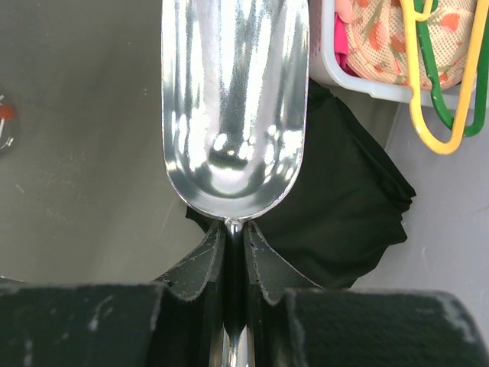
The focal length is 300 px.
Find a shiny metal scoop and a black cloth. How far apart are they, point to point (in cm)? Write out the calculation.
Shiny metal scoop: pixel (234, 55), depth: about 11.4 cm
Black cloth: pixel (333, 227), depth: about 38.1 cm
Gap across the image: about 15.6 cm
Depth gap = 38.1 - 11.4 = 26.7 cm
Straight-line distance = sqrt(gap across the image^2 + depth gap^2) = sqrt(15.6^2 + 26.7^2) = 30.9 cm
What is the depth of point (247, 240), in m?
0.11
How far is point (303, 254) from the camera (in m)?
0.37
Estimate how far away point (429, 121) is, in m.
0.39
